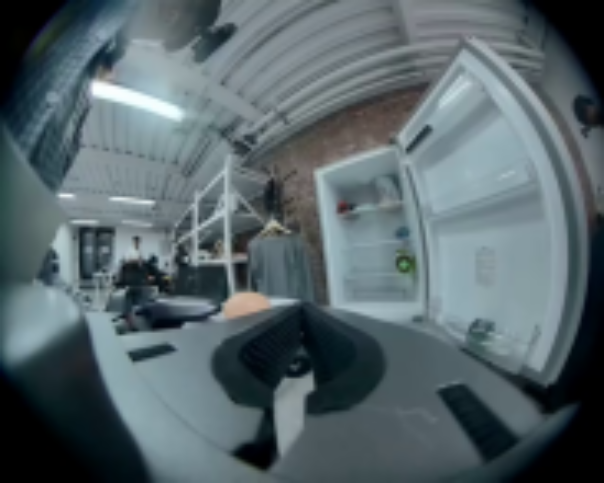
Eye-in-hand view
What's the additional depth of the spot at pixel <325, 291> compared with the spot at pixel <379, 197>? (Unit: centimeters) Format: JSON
{"value_cm": 50.9}

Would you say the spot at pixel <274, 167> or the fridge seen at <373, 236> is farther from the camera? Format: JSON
{"value": "spot at pixel <274, 167>"}

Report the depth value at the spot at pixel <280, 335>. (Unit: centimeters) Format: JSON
{"value_cm": 7.9}

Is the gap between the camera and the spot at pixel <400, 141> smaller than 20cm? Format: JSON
{"value": false}

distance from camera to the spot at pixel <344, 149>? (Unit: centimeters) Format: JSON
{"value_cm": 119.0}

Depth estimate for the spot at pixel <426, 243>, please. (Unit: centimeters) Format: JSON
{"value_cm": 40.4}

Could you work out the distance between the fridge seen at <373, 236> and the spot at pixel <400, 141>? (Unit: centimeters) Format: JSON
{"value_cm": 66.1}

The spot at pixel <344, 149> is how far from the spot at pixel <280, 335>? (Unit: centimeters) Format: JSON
{"value_cm": 149.4}

